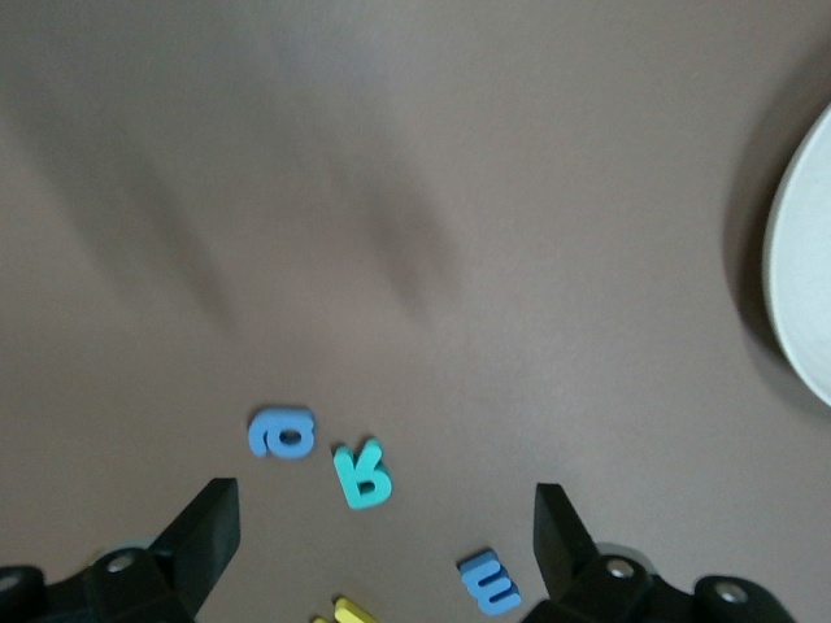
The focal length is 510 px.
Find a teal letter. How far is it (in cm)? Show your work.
Location: (362, 474)
Edge pixels: (357, 454), (372, 507)
Size in the image = sqrt((372 - 357)^2 + (507 - 454)^2) = 55 px
Real size: about 3.0 cm
Depth = focal length * real size / size in the image = 510 * 3.0 / 55 = 27.8 cm
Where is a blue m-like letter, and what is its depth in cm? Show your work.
Location: (490, 582)
Edge pixels: (471, 594), (508, 572)
Size in the image = sqrt((508 - 471)^2 + (594 - 572)^2) = 43 px
Real size: about 2.5 cm
Depth = focal length * real size / size in the image = 510 * 2.5 / 43 = 29.7 cm
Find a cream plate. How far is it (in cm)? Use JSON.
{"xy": [801, 300], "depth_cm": 24.7}
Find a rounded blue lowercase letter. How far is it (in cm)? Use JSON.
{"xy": [281, 432], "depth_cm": 26.0}
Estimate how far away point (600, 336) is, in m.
0.26
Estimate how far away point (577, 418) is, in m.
0.27
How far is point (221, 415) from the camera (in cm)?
26.0
